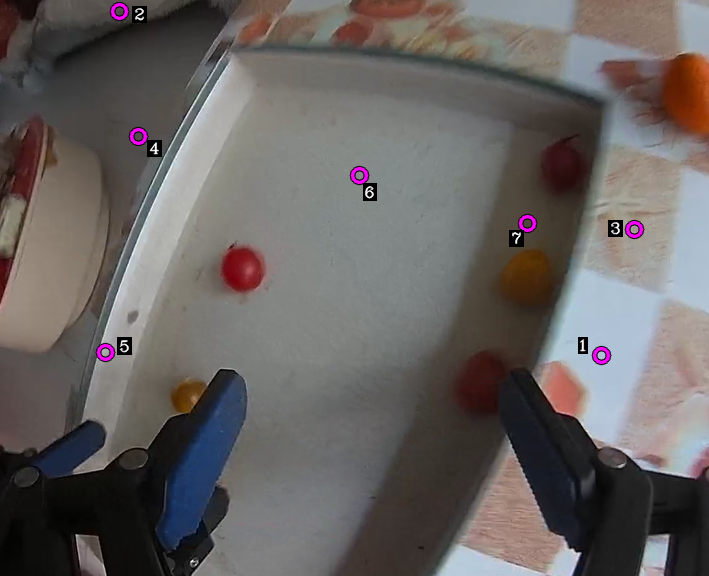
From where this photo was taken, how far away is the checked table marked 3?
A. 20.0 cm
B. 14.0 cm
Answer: B
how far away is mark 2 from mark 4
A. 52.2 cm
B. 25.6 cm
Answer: A
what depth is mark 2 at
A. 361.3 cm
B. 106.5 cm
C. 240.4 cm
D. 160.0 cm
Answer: B
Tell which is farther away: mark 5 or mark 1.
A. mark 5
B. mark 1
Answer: A
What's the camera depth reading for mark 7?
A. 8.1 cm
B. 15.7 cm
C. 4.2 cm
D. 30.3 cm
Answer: B
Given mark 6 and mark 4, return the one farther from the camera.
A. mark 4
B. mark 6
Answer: A
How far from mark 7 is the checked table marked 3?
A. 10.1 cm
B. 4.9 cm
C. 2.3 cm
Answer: B
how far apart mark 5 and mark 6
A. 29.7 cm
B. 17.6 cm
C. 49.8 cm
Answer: B
